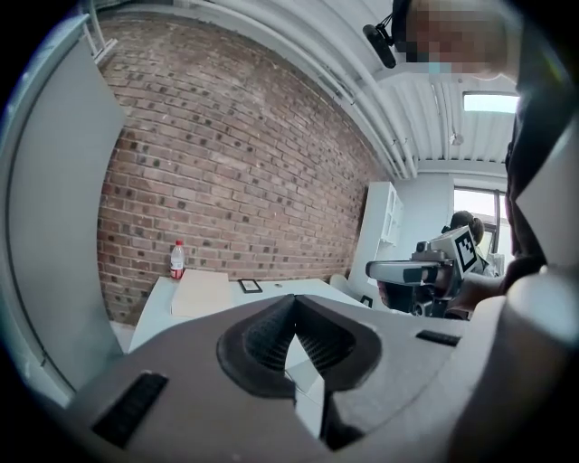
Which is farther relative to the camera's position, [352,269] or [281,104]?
[352,269]

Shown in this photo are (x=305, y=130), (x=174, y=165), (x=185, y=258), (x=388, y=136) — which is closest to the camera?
(x=174, y=165)

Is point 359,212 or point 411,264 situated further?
point 359,212

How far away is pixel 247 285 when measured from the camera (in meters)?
0.837

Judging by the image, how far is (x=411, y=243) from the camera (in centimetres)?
191.3

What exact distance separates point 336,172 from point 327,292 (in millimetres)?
1149

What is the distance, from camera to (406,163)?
179.5 cm

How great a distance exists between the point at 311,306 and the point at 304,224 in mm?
1069

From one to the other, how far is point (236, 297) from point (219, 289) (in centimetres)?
12.2

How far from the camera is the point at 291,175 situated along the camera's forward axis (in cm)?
100.9

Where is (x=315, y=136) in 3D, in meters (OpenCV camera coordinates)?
(0.242, -0.832, 1.091)

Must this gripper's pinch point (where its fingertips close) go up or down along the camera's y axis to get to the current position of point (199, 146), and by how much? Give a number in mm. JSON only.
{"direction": "up", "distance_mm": 516}

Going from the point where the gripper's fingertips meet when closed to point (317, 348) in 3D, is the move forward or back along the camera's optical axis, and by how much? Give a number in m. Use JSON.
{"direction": "back", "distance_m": 0.031}

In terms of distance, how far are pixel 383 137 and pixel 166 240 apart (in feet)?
8.570

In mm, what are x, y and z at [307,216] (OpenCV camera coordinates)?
(159, -99, 1155)

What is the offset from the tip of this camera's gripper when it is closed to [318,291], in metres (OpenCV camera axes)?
(0.230, 0.445, 0.896)

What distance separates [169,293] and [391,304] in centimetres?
83.9

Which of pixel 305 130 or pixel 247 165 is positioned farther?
pixel 305 130

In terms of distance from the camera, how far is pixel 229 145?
0.723 metres

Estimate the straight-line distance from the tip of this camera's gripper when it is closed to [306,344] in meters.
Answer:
0.045

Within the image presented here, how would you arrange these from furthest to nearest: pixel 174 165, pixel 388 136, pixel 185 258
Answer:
1. pixel 388 136
2. pixel 185 258
3. pixel 174 165

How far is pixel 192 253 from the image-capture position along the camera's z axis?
701 millimetres

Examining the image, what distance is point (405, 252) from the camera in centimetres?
194.7

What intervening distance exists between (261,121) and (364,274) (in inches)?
70.73

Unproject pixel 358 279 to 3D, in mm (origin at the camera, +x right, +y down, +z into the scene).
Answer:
(837, 618, 1477)

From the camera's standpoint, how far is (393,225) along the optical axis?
5.541ft

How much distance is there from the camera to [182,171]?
1.996 feet
